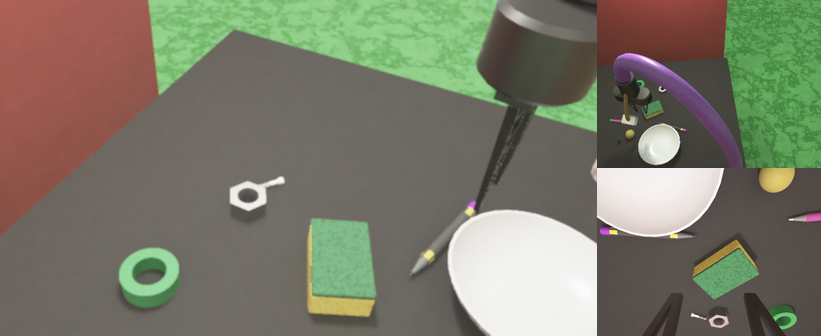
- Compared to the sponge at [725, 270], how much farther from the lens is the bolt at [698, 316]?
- It's 9.5 cm farther away.
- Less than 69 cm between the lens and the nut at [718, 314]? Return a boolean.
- True
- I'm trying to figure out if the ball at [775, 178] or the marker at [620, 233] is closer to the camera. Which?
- It's the ball.
